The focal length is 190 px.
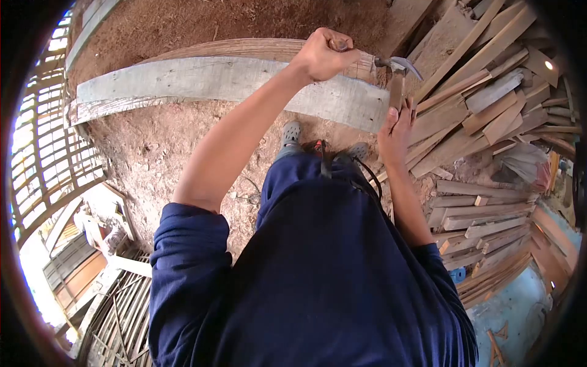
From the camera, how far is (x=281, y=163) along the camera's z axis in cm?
51.5

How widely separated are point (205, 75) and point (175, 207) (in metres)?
0.354

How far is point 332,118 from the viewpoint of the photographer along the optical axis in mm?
408

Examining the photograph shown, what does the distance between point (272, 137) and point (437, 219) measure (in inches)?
67.73

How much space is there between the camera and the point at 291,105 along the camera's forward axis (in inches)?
15.84

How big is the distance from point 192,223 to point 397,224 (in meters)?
0.394

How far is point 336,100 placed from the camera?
0.386m

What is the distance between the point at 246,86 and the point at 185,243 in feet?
1.186

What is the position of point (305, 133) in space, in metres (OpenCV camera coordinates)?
(0.036, -0.351, 1.301)

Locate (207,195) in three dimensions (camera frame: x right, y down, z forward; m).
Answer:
(-0.130, 0.016, 0.243)

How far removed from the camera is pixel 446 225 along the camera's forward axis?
1.389 meters

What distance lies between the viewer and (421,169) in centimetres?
135.2

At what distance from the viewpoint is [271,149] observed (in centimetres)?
135.9

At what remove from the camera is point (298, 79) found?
24.6 centimetres

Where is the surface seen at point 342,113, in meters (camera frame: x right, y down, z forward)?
(0.094, -0.158, 0.398)

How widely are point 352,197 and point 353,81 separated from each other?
253 mm

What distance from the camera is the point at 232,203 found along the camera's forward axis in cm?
154.6

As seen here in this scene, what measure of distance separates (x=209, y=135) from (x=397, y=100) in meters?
0.348
